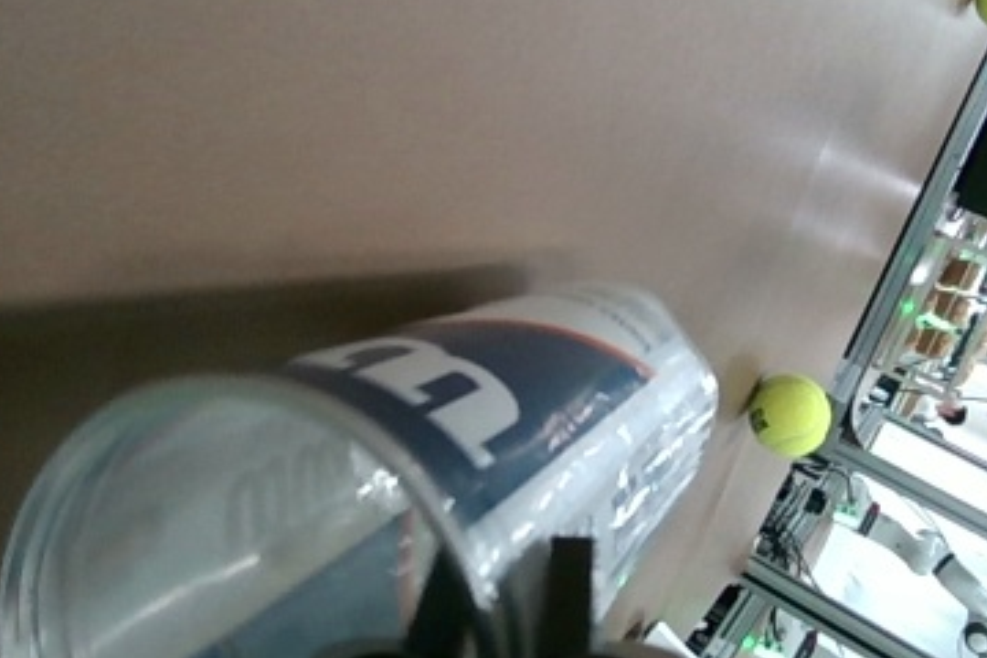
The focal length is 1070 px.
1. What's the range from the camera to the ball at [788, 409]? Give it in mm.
Close to 860 mm.
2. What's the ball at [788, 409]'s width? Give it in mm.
I'd put it at 64 mm.
